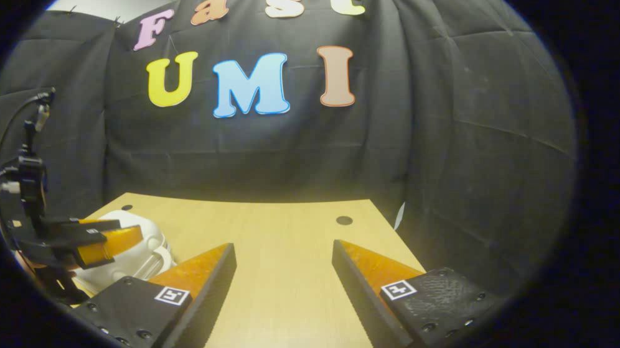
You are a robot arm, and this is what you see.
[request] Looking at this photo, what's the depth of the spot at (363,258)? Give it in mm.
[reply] 121 mm
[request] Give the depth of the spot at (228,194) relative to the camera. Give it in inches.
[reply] 32.0 in
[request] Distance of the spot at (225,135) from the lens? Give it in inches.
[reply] 29.0 in
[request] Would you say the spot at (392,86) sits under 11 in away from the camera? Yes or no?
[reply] no
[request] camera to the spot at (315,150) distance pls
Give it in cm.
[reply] 77.3 cm
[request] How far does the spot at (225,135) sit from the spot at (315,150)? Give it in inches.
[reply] 14.7 in
